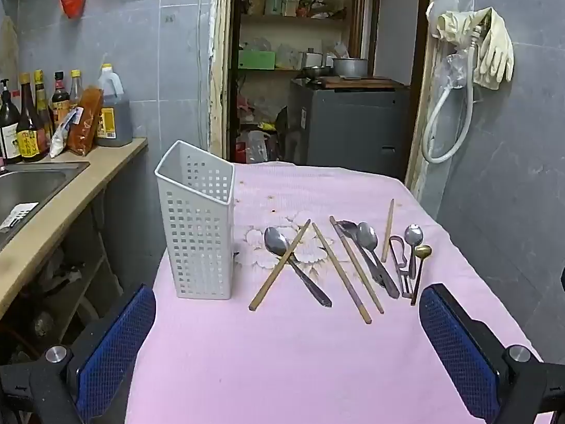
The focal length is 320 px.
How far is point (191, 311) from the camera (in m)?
0.356
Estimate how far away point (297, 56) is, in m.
2.065
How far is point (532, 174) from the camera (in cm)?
66.4
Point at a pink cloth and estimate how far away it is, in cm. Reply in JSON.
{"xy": [293, 378], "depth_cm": 28.2}
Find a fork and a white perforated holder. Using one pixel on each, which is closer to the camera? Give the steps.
Fork: at (347, 228), depth: about 53.2 cm
White perforated holder: at (197, 227), depth: about 32.9 cm
Comparison: 32.9 < 53.2
Closer: white perforated holder
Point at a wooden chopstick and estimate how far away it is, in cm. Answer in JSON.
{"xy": [280, 267], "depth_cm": 44.1}
